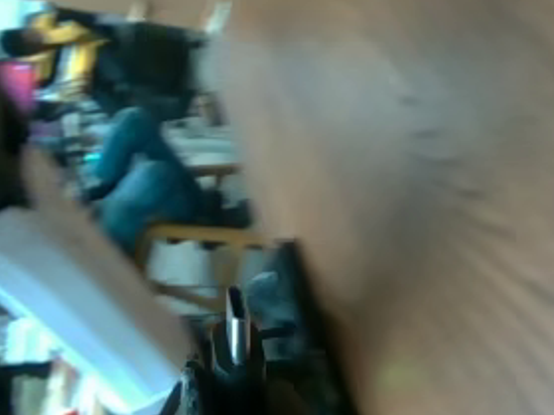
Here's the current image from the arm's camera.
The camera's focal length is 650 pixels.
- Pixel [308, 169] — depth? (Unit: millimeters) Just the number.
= 584
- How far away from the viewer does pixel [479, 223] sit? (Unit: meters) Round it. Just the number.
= 0.38
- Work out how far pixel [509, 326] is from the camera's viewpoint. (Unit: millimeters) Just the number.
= 353
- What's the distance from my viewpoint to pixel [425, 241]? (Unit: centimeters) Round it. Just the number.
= 42
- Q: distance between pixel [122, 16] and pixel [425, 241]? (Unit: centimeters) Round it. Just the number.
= 58
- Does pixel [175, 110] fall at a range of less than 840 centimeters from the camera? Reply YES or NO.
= YES.
